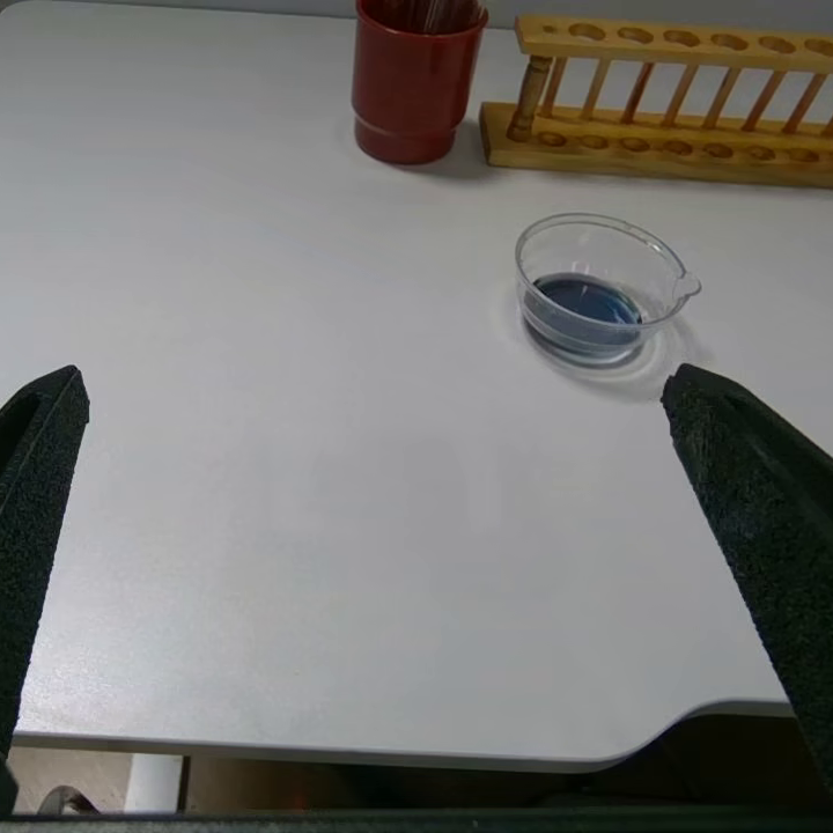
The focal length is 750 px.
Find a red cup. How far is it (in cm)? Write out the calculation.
Location: (414, 67)
Edges: (354, 78), (469, 89)
Size in pixels = sqrt((469 - 354)^2 + (89 - 78)^2) = 116 px
Real size ≈ 7.4 cm
Depth = focal length * real size / size in pixels = 750 * 7.4 / 116 = 47.8 cm
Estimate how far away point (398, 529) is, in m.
0.323
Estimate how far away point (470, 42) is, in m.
0.443
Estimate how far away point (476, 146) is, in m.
0.511
